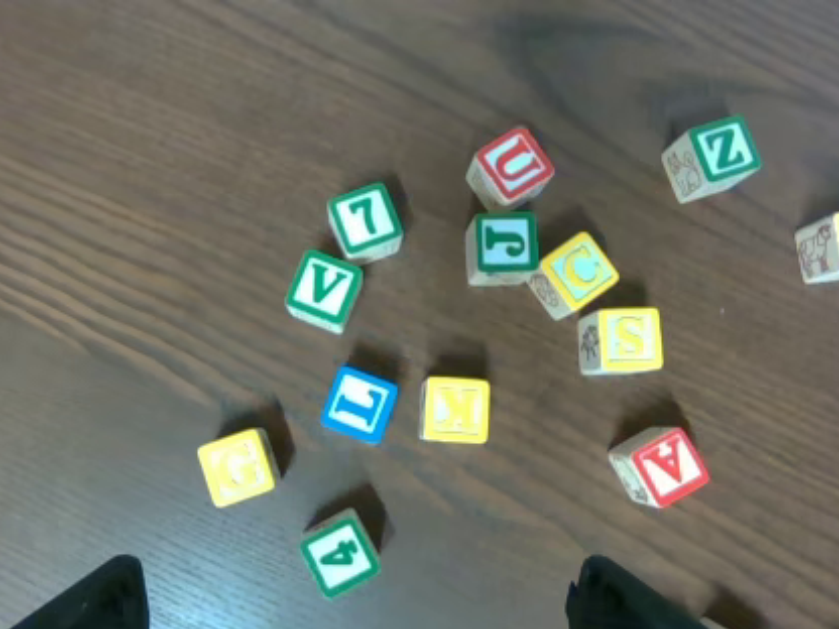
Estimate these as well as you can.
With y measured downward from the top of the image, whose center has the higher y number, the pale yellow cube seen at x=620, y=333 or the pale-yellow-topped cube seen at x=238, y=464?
the pale-yellow-topped cube
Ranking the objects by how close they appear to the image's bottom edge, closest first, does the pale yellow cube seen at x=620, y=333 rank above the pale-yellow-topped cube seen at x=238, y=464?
no
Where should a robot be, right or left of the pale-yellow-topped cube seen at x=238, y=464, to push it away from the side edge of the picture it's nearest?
left
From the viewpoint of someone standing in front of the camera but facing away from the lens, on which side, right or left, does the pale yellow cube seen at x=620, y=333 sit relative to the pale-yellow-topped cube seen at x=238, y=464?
right
